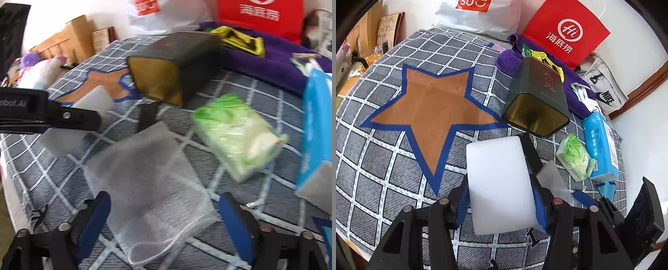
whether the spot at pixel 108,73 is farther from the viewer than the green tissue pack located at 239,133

yes

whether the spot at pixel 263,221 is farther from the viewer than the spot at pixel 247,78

no

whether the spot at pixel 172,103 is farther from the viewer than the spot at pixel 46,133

yes

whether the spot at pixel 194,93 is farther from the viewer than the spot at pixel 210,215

yes

